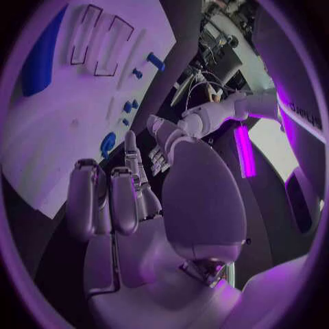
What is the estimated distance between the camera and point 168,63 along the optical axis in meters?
0.263

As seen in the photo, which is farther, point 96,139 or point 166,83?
point 166,83

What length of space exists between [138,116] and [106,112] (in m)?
0.264

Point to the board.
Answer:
(62, 116)

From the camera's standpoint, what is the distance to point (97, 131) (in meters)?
0.183

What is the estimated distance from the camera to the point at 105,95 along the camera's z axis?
0.455 ft

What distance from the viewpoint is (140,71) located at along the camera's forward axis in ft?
0.573

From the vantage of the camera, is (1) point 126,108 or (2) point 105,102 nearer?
(2) point 105,102

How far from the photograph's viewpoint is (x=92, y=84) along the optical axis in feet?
0.316

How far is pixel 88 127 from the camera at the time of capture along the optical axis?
0.147 metres

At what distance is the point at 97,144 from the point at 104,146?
2.9 cm

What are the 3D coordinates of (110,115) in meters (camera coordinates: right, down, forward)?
(-0.130, -0.097, 0.198)

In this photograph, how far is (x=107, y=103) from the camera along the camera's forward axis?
162mm

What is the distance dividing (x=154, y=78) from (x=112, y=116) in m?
0.188

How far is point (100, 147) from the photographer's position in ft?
0.797

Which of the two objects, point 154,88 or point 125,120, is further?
point 154,88

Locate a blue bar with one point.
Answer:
(41, 58)

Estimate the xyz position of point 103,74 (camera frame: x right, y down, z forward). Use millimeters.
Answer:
(-81, -98, 87)
